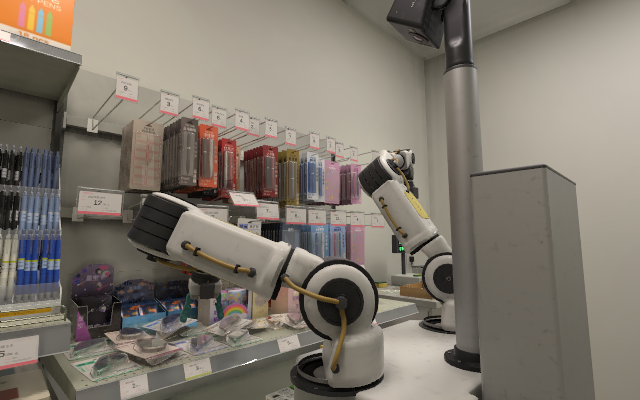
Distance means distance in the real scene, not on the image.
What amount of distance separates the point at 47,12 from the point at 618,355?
113.32 inches

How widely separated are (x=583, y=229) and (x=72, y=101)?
2.619 meters

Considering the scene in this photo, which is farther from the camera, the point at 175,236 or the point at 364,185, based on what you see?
the point at 364,185

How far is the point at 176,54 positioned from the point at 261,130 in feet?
1.483

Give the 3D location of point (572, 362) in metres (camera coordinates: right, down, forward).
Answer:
(0.295, 0.190, 0.397)

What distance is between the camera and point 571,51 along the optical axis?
7.154 feet

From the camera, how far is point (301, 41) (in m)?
1.897

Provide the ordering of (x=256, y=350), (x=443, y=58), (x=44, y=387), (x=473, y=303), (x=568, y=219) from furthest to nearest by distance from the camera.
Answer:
(x=443, y=58) → (x=256, y=350) → (x=44, y=387) → (x=473, y=303) → (x=568, y=219)

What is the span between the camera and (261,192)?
126.5cm

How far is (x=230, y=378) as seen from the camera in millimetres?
1337

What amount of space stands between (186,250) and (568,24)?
2775mm

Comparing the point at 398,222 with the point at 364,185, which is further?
the point at 364,185

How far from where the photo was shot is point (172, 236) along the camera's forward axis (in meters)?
0.472

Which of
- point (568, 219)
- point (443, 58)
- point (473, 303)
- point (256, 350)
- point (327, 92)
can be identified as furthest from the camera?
point (443, 58)

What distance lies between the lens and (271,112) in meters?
1.704

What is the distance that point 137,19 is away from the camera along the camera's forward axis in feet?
4.219

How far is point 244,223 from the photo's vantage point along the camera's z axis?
3.839 ft

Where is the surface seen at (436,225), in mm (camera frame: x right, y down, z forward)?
(937, 205, 2734)

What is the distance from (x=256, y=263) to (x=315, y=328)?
114 millimetres

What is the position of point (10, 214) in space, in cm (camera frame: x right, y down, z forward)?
(-68.3, 3.2, 75.0)

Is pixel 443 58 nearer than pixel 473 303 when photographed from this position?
No

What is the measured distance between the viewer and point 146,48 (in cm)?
130.0

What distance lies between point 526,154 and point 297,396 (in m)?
2.405
